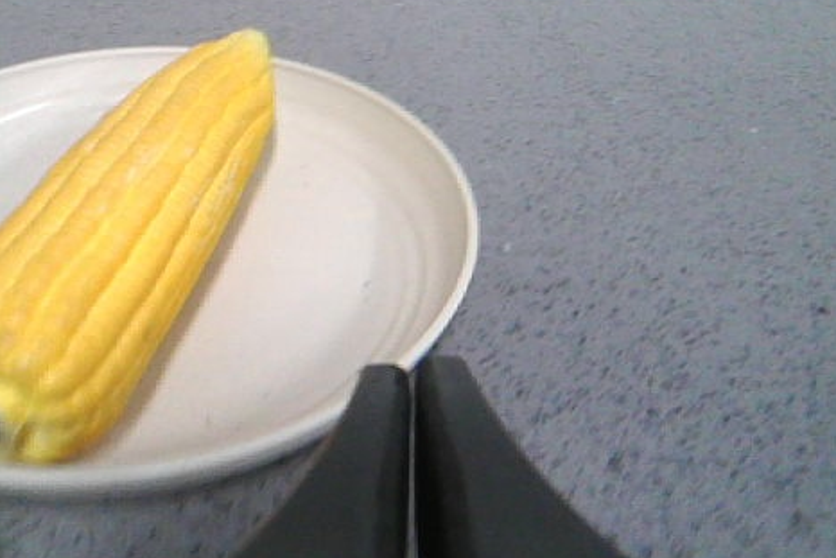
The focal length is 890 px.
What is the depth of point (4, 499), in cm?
20.5
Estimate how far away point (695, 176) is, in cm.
34.3
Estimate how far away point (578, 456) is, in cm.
23.0
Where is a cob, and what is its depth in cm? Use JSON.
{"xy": [36, 347], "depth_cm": 18.8}
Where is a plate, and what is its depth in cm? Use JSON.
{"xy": [339, 271], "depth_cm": 27.0}
